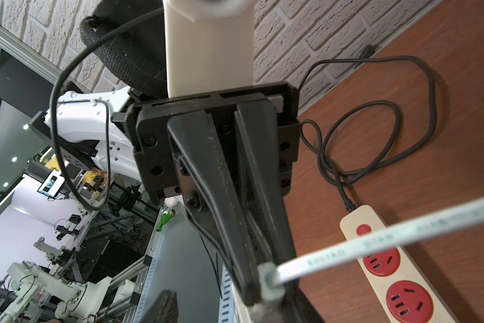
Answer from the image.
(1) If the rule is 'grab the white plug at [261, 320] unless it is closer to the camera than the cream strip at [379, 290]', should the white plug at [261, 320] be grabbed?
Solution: no
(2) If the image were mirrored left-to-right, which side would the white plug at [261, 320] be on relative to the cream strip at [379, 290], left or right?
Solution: right
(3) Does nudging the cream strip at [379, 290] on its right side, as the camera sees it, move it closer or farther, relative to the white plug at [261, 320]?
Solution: closer
